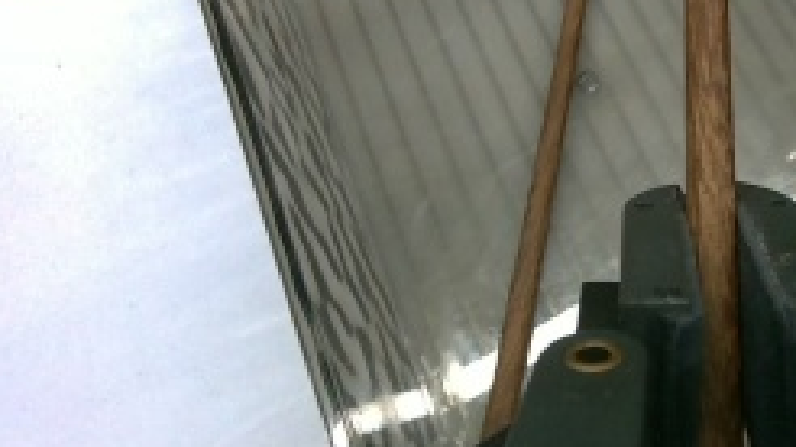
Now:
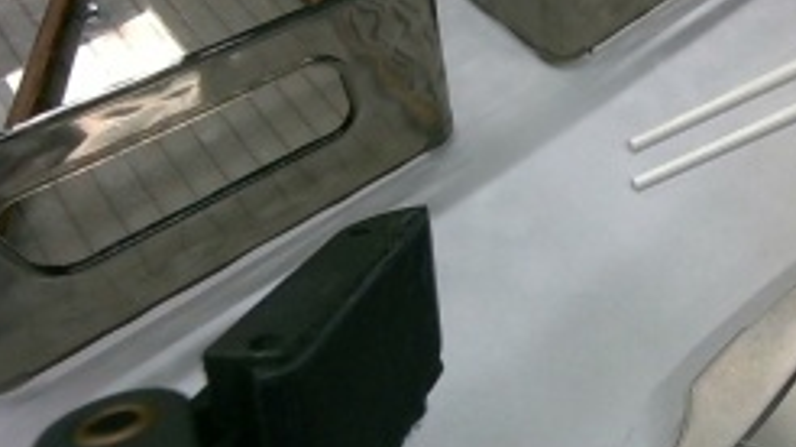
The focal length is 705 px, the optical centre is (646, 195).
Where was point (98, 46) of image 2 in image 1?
[599, 129]
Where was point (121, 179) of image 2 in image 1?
hidden
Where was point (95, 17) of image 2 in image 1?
[596, 90]
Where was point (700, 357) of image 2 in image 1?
out of view
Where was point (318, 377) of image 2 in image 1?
on the gripper
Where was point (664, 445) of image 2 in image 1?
out of view
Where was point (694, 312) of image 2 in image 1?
out of view
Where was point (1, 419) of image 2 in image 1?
out of view
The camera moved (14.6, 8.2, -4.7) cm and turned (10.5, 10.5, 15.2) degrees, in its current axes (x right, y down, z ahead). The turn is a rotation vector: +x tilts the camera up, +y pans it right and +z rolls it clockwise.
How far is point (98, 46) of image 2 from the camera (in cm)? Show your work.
Same point in image 1: (599, 129)
Lens distortion: small
Corrected for the turn = (599, 129) rotated by (-10.5, -10.5, -15.2) degrees = (468, 290)
Parallax in x = 468 - 98 = 370 px
Pixels from centre = 468 - 646 = -178 px
Depth = (focal length * move right - pixels from centre * move ahead) / parallax = (705 * 14.6 - (-178) * (-4.7)) / 370 = (10293 - 836.6) / 370 = 9456.4 / 370 = 25.6 cm
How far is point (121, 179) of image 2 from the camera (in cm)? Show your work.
Same point in image 1: hidden, so can't triangulate
Depth ~ 22.0 cm
